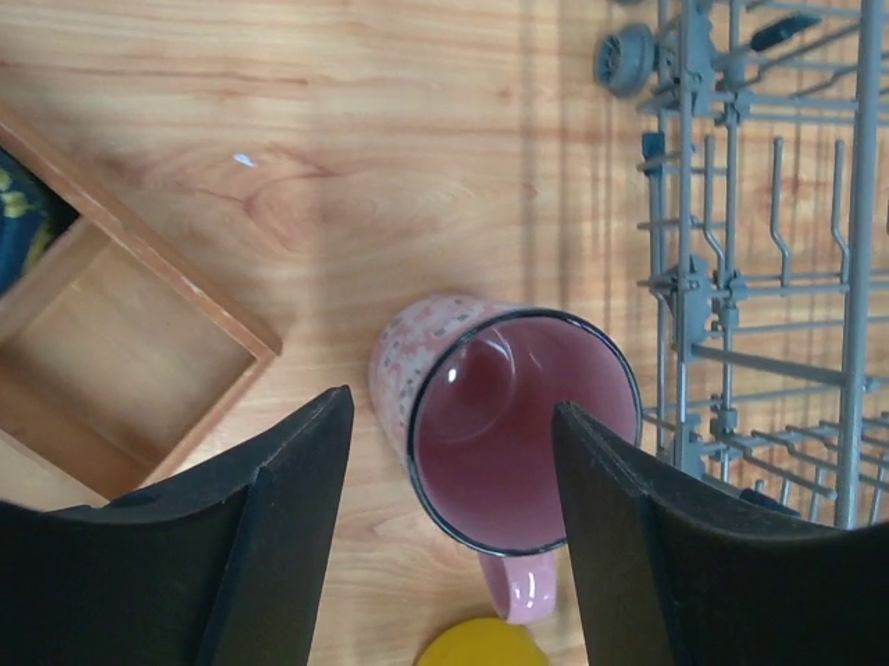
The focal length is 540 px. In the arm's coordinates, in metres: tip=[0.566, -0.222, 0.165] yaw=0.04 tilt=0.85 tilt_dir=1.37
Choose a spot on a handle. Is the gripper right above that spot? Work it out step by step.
Handle: at (522, 583)
Spot straight below the gripper: (429, 389)
Offset right in the picture ~ 0.039 m
Offset up in the picture ~ -0.075 m
Picture right, in the arm's axes = (cos(yaw), sin(yaw)) = (cos(0.04), sin(0.04)) = (0.999, 0.040)
Picture up, in the arm's axes = (-sin(yaw), cos(yaw)) = (-0.040, 0.999)
Move = offset right * picture right + offset up * picture up = 0.039 * (0.999, 0.040) + (-0.075) * (-0.040, 0.999) = (0.042, -0.073) m
New position = tip + move = (0.566, -0.222) + (0.042, -0.073) = (0.608, -0.295) m
Length of the move = sqrt(0.042**2 + (-0.073)**2) = 0.084 m
Lined up (within 0.02 m)? 0.084 >= 0.02, so no
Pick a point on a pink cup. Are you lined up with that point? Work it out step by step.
Pink cup: at (470, 373)
Spot straight below the gripper: (429, 389)
Offset right in the picture ~ 0.047 m
Offset up in the picture ~ -0.010 m (measured parallel to the ground, though from here the point appears above the landing spot)
Picture right, in the arm's axes = (cos(yaw), sin(yaw)) = (cos(0.04), sin(0.04)) = (0.999, 0.040)
Picture up, in the arm's axes = (-sin(yaw), cos(yaw)) = (-0.040, 0.999)
Move = offset right * picture right + offset up * picture up = 0.047 * (0.999, 0.040) + (-0.010) * (-0.040, 0.999) = (0.047, -0.008) m
New position = tip + move = (0.566, -0.222) + (0.047, -0.008) = (0.613, -0.230) m
Length of the move = sqrt(0.047**2 + (-0.008)**2) = 0.048 m
Lined up (within 0.02 m)? 0.048 >= 0.02, so no
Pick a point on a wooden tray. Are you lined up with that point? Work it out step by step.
Wooden tray: at (128, 354)
Spot straight below the gripper: (429, 389)
Offset right in the picture ~ -0.121 m
Offset up in the picture ~ 0.001 m
Picture right, in the arm's axes = (cos(yaw), sin(yaw)) = (cos(0.04), sin(0.04)) = (0.999, 0.040)
Picture up, in the arm's axes = (-sin(yaw), cos(yaw)) = (-0.040, 0.999)
Move = offset right * picture right + offset up * picture up = -0.121 * (0.999, 0.040) + 0.001 * (-0.040, 0.999) = (-0.121, -0.004) m
New position = tip + move = (0.566, -0.222) + (-0.121, -0.004) = (0.445, -0.226) m
Length of the move = sqrt((-0.121)**2 + (-0.004)**2) = 0.121 m
Lined up (within 0.02 m)? 0.121 >= 0.02, so no
